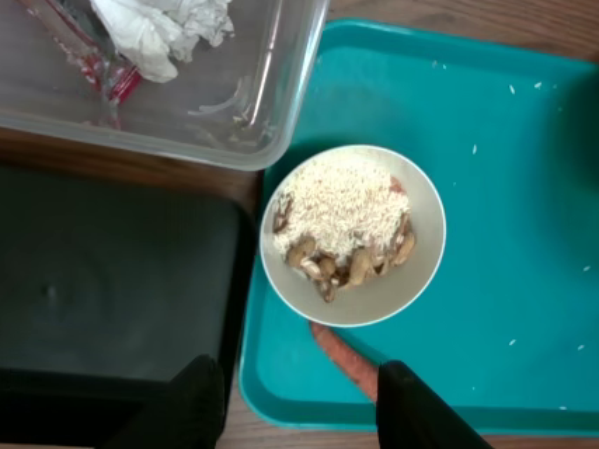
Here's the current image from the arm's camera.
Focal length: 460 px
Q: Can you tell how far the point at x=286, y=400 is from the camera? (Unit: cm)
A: 36.4 centimetres
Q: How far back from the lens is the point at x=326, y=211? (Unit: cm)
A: 30.9 centimetres
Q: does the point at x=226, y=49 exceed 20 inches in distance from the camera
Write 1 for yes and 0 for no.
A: 0
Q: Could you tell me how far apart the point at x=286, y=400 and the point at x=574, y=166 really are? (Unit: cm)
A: 28.9 centimetres
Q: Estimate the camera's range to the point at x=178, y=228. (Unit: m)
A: 0.314 metres
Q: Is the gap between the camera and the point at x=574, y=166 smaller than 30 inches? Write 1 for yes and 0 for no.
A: 1
